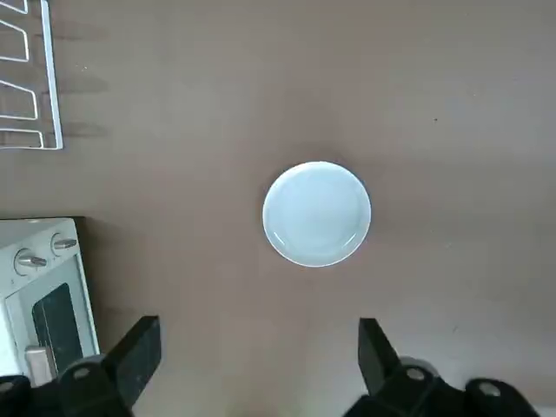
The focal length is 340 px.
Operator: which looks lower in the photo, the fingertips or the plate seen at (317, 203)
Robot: the fingertips
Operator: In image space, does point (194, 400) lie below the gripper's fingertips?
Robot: yes
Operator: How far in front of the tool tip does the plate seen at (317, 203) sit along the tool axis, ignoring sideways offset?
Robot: 17.3 inches
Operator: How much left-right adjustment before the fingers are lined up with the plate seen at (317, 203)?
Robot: right: 2.6 inches
